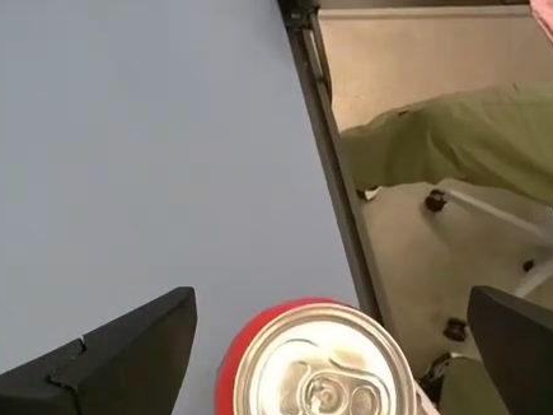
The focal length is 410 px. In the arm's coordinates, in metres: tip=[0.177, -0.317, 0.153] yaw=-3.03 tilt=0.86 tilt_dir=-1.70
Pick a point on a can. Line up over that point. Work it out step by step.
Can: at (314, 387)
Spot straight below the gripper: (300, 333)
Gap right in the picture ≈ 0.002 m
Gap up in the picture ≈ -0.018 m
Picture right, in the arm's axes = (cos(yaw), sin(yaw)) = (cos(-3.03), sin(-3.03)) = (-0.994, -0.111)
Picture up, in the arm's axes = (-sin(yaw), cos(yaw)) = (0.111, -0.994)
Move = gap right × picture right + gap up × picture up = 0.002 × (-0.994, -0.111) + (-0.018) × (0.111, -0.994) = (-0.004, 0.018) m
Target = tip + move = (0.177, -0.317) + (-0.004, 0.018) = (0.173, -0.299) m
Distance to move = √((-0.004)² + 0.018²) = 0.018 m
Lined up before moving (within 0.02 m)? 0.018 < 0.02, so yes
